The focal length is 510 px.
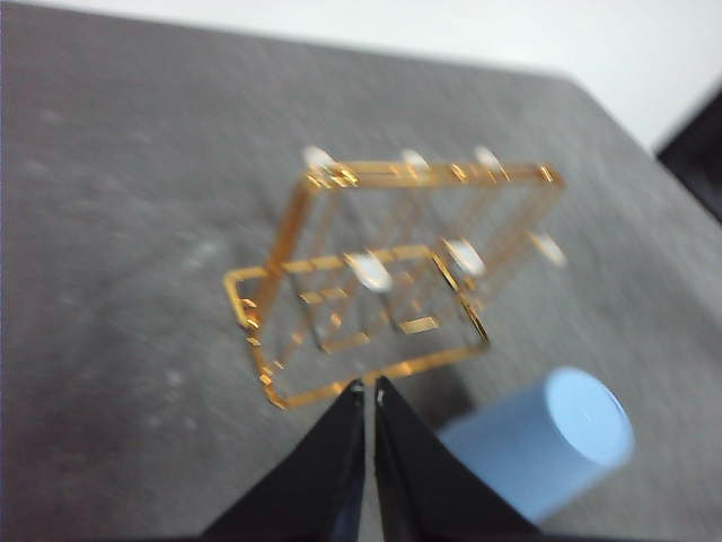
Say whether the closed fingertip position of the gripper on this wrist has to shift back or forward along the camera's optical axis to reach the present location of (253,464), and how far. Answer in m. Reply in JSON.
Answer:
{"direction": "forward", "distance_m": 0.231}

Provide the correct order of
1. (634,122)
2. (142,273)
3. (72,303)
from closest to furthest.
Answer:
1. (72,303)
2. (142,273)
3. (634,122)

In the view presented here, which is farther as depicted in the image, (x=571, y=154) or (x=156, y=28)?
(x=571, y=154)

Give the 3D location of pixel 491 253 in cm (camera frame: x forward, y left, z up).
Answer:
(60.8, -14.4, 2.2)

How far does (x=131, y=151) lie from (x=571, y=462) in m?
0.456

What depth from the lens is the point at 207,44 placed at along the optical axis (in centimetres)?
66.1

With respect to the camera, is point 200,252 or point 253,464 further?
point 200,252

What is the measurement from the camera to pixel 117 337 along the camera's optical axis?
375mm

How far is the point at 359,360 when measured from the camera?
441mm

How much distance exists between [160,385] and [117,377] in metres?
0.028

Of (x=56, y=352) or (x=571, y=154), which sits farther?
(x=571, y=154)

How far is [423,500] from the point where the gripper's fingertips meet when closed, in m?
0.049

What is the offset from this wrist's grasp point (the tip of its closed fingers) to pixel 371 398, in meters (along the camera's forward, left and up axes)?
(0.299, -0.001, -0.074)

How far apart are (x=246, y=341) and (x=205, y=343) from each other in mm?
31

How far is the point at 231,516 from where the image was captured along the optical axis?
2.83 inches

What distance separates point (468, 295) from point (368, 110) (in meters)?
0.316

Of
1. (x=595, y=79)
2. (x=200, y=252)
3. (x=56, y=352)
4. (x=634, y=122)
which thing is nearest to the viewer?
(x=56, y=352)

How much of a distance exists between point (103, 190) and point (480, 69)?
72.1 cm

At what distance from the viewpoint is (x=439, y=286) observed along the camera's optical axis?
537mm

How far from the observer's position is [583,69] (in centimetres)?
105.3

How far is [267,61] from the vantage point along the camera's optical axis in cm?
69.0

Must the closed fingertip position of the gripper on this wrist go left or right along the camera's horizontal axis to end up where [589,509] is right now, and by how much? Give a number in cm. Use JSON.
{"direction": "right", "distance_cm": 18.4}

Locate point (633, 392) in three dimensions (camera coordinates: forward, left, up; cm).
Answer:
(54.7, -28.0, -12.8)

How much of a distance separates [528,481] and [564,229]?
0.482 meters

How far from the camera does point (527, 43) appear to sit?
0.964m

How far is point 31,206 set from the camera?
1.365ft

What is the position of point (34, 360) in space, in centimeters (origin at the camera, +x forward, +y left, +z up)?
(34.4, 22.4, -6.0)
